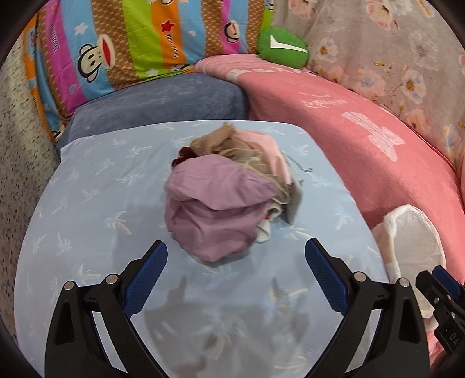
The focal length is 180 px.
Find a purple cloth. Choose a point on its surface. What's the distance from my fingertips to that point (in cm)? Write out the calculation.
Where the fingertips would meet: at (236, 236), depth ≈ 13.1 cm
Purple cloth: at (217, 201), depth ≈ 15.1 cm
Forward = object depth - fingertip depth = 15.1 - 13.1 = 2.0 cm
Right of the fingertips ≈ -1.6 cm
Down from the fingertips ≈ -2.5 cm
Straight-line distance = sqrt(forward^2 + right^2 + down^2) = sqrt(2.0^2 + (-1.6)^2 + (-2.5)^2) = 3.6 cm
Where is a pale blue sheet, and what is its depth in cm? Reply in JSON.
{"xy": [255, 315], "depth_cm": 15.5}
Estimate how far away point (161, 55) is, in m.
0.62
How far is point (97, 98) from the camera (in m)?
0.56
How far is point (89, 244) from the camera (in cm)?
18.1
